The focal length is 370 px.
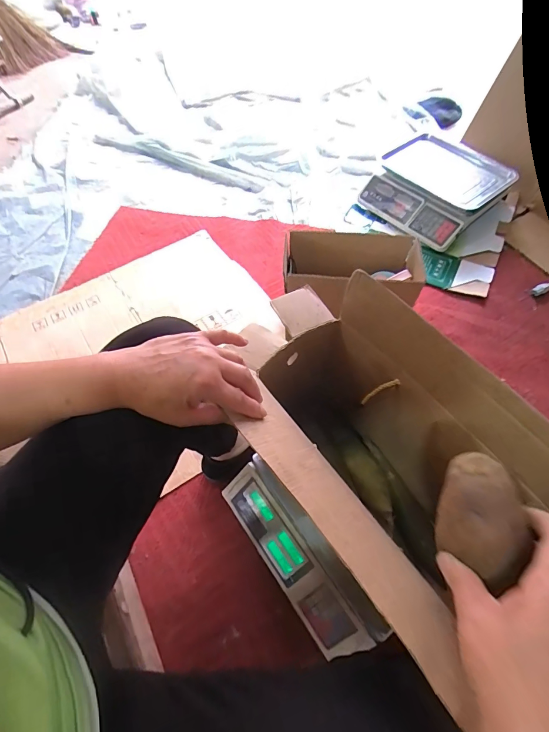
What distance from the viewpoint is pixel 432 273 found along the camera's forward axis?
102.5 centimetres

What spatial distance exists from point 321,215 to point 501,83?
0.664m

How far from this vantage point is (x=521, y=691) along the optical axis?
7.51 inches

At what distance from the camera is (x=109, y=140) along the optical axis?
55.08 inches

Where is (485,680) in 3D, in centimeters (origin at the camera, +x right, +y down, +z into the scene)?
(11.8, 17.5, 20.4)

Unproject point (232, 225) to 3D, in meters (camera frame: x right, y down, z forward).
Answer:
(-0.128, -0.426, 1.111)

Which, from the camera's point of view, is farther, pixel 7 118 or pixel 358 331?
pixel 7 118

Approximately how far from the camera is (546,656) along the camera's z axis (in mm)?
195

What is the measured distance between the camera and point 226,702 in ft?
0.993

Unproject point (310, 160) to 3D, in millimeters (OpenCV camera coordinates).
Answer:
(127, -734, 1306)

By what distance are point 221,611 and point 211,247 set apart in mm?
923

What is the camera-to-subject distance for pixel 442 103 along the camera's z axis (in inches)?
58.00

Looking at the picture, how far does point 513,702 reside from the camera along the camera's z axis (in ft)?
0.623

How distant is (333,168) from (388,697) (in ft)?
4.772

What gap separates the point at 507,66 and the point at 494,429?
127.3 centimetres

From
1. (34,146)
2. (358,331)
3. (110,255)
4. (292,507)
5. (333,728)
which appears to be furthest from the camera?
(34,146)

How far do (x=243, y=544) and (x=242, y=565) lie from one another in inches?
1.39

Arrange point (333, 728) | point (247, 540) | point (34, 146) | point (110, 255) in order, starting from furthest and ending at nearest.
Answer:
point (34, 146) > point (110, 255) > point (247, 540) > point (333, 728)

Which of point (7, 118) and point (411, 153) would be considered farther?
point (7, 118)

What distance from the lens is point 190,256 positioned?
3.582ft

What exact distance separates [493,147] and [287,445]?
146.6 centimetres

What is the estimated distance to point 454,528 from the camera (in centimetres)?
26.9

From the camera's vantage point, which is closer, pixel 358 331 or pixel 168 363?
pixel 168 363
